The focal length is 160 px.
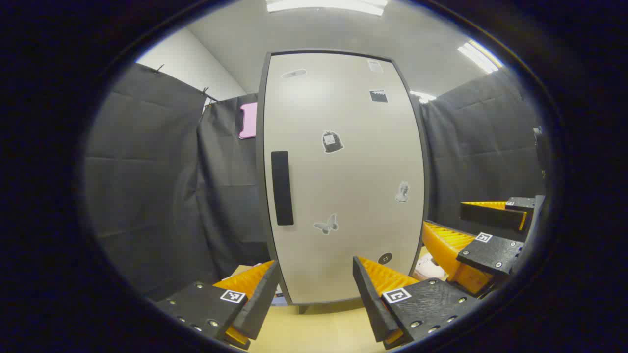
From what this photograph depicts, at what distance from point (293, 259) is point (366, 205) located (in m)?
0.210

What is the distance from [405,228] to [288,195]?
297 mm

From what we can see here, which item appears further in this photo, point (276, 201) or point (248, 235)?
point (248, 235)

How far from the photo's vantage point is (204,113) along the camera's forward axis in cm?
107.9

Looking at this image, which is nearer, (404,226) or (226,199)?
(404,226)

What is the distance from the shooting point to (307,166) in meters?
0.306

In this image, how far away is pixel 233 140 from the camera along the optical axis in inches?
42.28

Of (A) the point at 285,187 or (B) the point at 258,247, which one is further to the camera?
(B) the point at 258,247

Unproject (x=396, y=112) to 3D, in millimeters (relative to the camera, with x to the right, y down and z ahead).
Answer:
(206, -188, 318)

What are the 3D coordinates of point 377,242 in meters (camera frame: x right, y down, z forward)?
(0.150, 0.171, 0.320)

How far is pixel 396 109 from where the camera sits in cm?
31.8

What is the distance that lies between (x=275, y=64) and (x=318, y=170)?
34.7 centimetres

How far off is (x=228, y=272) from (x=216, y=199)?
682 millimetres

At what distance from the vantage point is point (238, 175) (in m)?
1.047

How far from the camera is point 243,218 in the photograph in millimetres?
962

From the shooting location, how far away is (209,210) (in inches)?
37.61

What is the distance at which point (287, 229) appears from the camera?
1.004 ft

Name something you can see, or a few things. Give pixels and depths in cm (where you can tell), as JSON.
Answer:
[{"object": "pale wood worktop", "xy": [319, 328]}, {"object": "dark handle", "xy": [281, 187], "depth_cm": 27.9}, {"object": "cabinet", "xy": [344, 171], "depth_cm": 31.0}]
